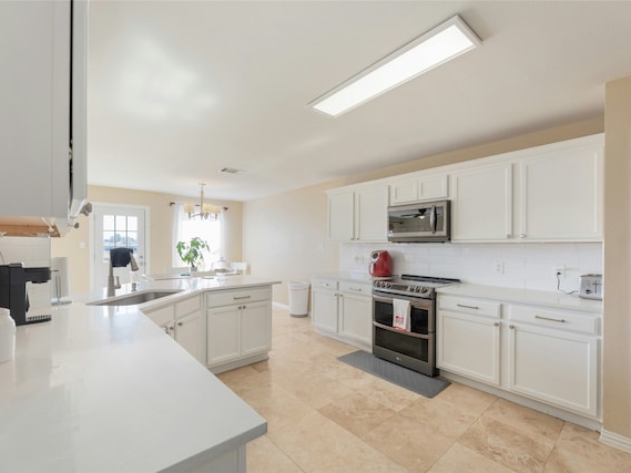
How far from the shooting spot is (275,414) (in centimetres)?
227

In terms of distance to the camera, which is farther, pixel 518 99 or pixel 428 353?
pixel 428 353

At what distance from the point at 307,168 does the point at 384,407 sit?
2.99 metres

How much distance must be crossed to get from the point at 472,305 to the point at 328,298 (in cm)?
187

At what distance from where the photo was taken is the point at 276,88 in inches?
80.4

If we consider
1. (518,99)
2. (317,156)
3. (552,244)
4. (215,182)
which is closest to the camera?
(518,99)

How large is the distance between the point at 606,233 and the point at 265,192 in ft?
16.8

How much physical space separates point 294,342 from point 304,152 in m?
2.35

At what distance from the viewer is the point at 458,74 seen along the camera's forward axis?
183 centimetres

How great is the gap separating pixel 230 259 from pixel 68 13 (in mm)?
6727

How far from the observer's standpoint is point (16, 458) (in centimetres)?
60

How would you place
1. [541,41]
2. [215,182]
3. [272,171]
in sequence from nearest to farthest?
[541,41] < [272,171] < [215,182]

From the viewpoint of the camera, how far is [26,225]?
3.42 feet

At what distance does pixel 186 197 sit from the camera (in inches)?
257

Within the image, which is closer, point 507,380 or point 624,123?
point 624,123

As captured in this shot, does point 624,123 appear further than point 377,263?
No

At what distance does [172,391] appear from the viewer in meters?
0.85

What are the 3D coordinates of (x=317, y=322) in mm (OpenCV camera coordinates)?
(40, 1182, 4164)

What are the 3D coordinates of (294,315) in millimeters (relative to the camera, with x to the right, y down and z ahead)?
(-348, 1348, 5236)

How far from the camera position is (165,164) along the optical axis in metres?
4.06

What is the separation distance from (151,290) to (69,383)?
189 centimetres

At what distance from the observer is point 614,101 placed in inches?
72.1

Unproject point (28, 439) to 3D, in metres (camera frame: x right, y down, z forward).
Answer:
(-0.59, 0.42, 0.65)
